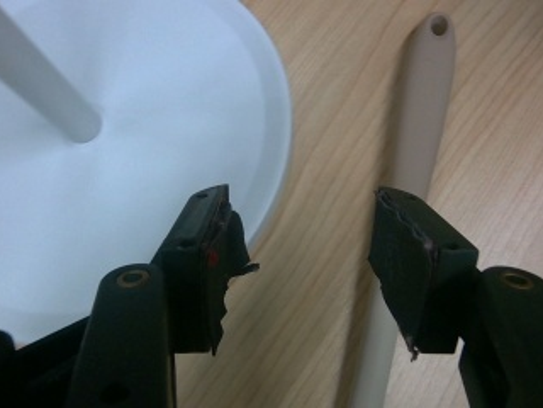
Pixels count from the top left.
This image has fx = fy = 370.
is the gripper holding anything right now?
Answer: no, nothing between its fingers
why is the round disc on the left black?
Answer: it's not black, the round disc is white.
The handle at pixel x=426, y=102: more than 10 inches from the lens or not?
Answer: No.
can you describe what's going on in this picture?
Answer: two dark gripper fingers with worn, ragged pads reach over a light wood-grain surface. on the left is a round white disc with a white post sticking up from it, and on the right is a long beige handle-like piece with a hole at its end.
